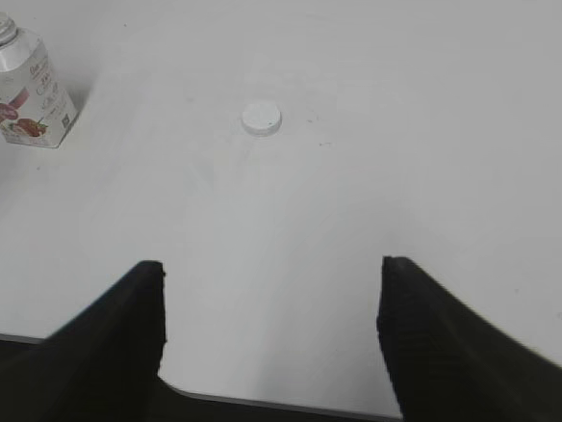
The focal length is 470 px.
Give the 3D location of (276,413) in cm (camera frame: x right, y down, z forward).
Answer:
(-0.3, 14.2, 33.9)

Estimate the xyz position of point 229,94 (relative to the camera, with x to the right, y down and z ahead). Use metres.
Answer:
(-0.055, -0.123, 0.498)

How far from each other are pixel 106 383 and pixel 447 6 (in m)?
0.62

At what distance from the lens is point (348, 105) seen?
48.7cm

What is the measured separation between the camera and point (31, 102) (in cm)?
41.8

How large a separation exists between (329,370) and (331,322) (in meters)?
0.04

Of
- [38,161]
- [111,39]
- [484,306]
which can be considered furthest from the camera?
[111,39]

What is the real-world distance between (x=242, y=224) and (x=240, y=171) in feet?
0.20

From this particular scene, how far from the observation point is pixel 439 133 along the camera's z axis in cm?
46.3

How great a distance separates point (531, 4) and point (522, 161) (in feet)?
0.86

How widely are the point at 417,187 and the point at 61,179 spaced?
1.071 ft

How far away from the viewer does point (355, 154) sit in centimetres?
45.0

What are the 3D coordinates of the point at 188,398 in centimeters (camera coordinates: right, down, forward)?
(-6.5, 13.2, 33.9)

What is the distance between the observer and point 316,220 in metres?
0.41

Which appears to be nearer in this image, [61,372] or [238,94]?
[61,372]

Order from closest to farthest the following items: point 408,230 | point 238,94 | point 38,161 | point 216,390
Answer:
1. point 216,390
2. point 408,230
3. point 38,161
4. point 238,94

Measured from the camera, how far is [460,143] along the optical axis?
1.494ft

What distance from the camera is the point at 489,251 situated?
0.39m

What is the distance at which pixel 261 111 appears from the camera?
0.47 meters

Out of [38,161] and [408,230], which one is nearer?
[408,230]

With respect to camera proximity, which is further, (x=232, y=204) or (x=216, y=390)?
(x=232, y=204)

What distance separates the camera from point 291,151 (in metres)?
0.45
